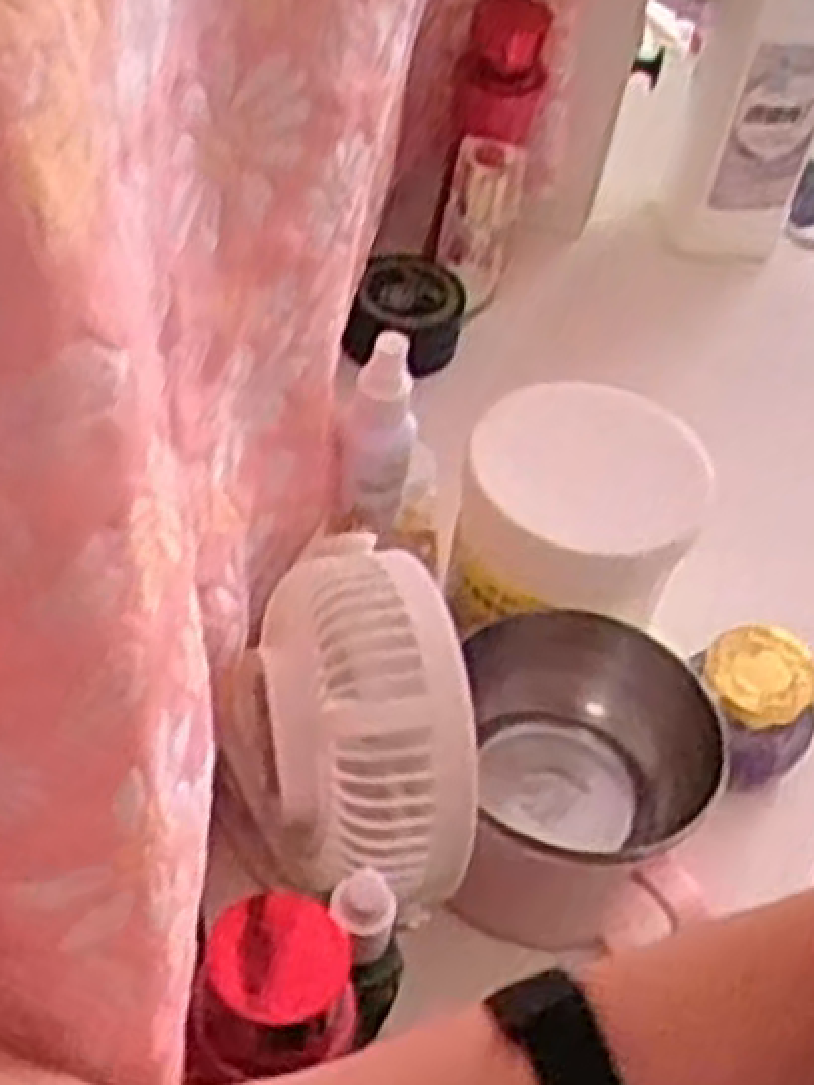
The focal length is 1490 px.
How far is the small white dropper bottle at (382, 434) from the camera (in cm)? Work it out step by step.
Edge pixels: (398, 331), (358, 529)
Physical size ≈ 10.0 cm
Apparent size = √((398 - 358)² + (529 - 331)²) = 202 px
Distance = focal length · physical size / apparent size = 1490 · 10.0 / 202 = 73.8 cm
